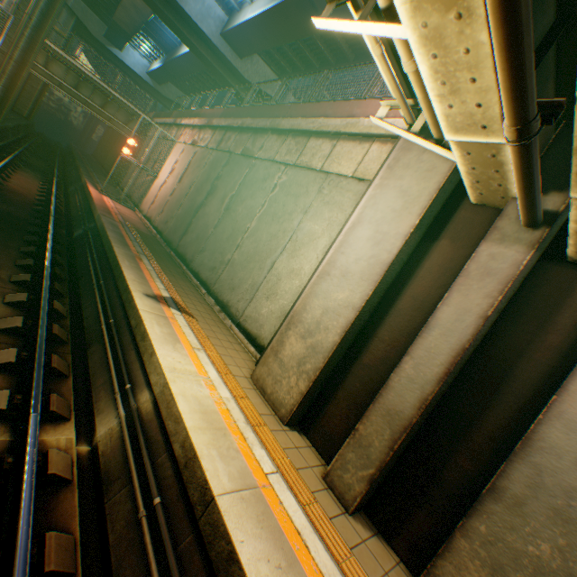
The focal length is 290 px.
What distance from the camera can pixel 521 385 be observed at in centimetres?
337

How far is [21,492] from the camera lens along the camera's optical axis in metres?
2.80

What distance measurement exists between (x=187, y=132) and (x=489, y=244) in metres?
17.5

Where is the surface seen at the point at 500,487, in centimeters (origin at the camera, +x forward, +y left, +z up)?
(294, -216, -202)

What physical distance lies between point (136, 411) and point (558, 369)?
5.36 metres

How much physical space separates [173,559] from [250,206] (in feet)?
28.1

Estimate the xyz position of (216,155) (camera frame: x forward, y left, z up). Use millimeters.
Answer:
(12734, 3164, 5870)

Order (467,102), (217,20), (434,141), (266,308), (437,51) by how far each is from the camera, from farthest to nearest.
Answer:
1. (217,20)
2. (266,308)
3. (434,141)
4. (467,102)
5. (437,51)

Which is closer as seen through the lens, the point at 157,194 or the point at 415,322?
the point at 415,322

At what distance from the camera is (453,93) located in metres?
2.80

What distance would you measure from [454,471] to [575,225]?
9.87ft

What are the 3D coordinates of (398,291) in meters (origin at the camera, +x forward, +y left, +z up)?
(4.71, -1.80, -0.05)

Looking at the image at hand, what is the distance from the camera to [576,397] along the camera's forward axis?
111 inches

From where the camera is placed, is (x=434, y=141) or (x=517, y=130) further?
(x=434, y=141)

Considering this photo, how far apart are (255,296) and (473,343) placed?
5.25 meters

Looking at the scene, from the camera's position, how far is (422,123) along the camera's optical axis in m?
4.60

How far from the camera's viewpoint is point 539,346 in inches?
133

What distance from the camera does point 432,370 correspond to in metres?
3.68

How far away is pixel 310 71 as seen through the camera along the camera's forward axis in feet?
71.8

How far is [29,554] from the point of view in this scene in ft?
7.95

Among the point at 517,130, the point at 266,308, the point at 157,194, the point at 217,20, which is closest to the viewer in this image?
the point at 517,130

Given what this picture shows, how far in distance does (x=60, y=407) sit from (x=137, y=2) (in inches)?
1327

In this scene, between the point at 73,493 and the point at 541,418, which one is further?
the point at 73,493
